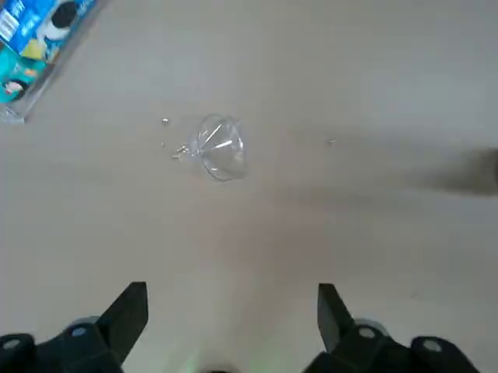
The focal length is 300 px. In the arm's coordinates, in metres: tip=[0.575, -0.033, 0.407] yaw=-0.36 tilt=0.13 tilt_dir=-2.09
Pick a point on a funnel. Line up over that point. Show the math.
Funnel: pixel (219, 147)
Where the gripper would land: (254, 161)
Offset right in the image ~ -0.065 m
Offset up in the image ~ 0.027 m
Image right, in the arm's axes = (cos(yaw), sin(yaw)) = (cos(-0.36), sin(-0.36)) = (0.936, -0.352)
Image up, in the arm's axes = (-sin(yaw), cos(yaw)) = (0.352, 0.936)
Move = offset right * image right + offset up * image up = -0.065 * (0.936, -0.352) + 0.027 * (0.352, 0.936) = (-0.051, 0.048) m
New position = tip + move = (0.575, -0.033) + (-0.051, 0.048) = (0.524, 0.015) m
Distance to move = sqrt((-0.051)**2 + 0.048**2) = 0.070 m
Lined up before the move (within 0.02 m)? 0.070 >= 0.02, so no
